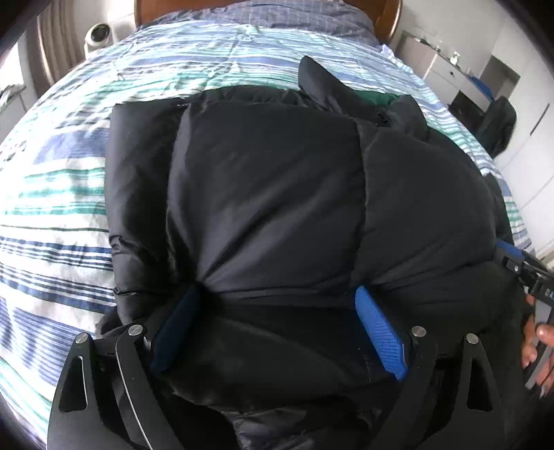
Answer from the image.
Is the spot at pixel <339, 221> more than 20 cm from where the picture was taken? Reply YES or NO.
NO.

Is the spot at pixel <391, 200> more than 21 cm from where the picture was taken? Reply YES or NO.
NO.

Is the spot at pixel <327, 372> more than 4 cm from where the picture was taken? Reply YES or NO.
YES.

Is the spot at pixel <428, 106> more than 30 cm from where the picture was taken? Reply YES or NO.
YES.

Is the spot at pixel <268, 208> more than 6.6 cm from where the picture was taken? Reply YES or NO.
YES.

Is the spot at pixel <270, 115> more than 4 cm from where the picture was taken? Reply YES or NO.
YES.

